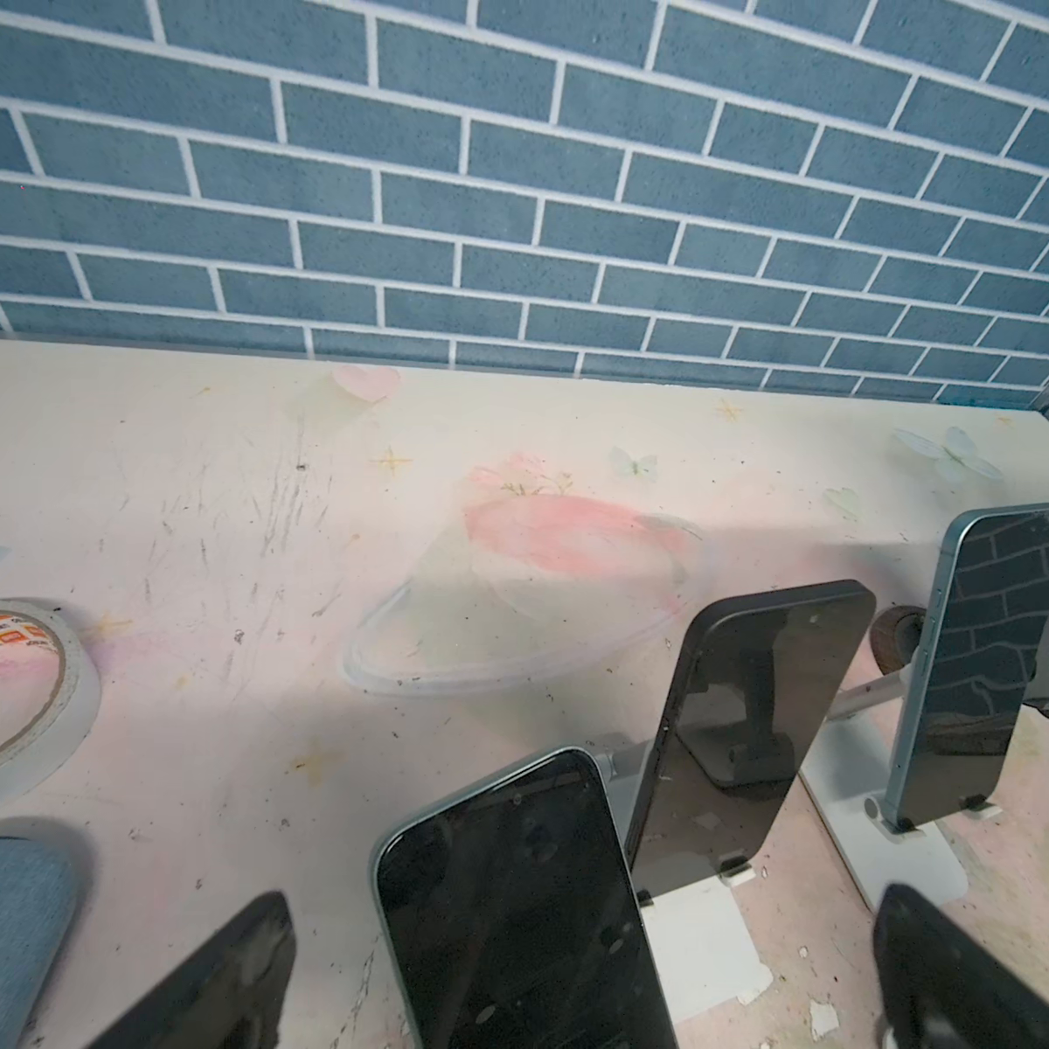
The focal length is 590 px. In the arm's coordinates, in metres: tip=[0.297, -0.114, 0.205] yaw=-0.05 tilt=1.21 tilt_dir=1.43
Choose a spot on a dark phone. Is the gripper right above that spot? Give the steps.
Dark phone: at (1006, 548)
Where the gripper would land: (498, 1009)
Gap right in the picture ~ 0.193 m
Gap up in the picture ~ 0.144 m
Picture right, in the arm's axes = (cos(yaw), sin(yaw)) = (cos(-0.05), sin(-0.05)) = (0.999, -0.050)
Picture up, in the arm's axes = (-sin(yaw), cos(yaw)) = (0.050, 0.999)
Move = gap right * picture right + gap up * picture up = 0.193 * (0.999, -0.050) + 0.144 * (0.050, 0.999) = (0.200, 0.134) m
New position = tip + move = (0.297, -0.114) + (0.200, 0.134) = (0.497, 0.020) m
Length of the move = sqrt(0.200**2 + 0.134**2) = 0.241 m
Lined up (within 0.02 m)? 0.241 >= 0.02, so no
